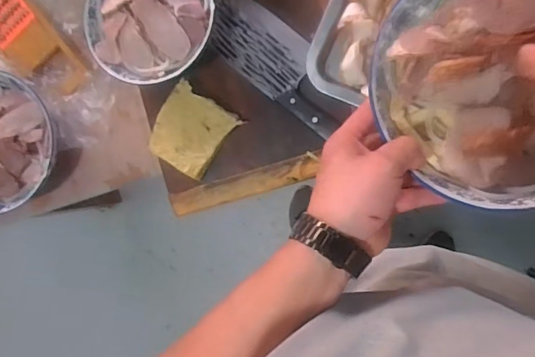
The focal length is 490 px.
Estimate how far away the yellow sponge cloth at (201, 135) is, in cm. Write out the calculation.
Endpoints: (212, 99), (166, 163)
Actual size: about 11.2 cm
Size in pixels = sqrt((212 - 166)^2 + (163 - 99)^2) = 79 px
Depth = focal length * actual size / size in pixels = 490 * 11.2 / 79 = 69.5 cm
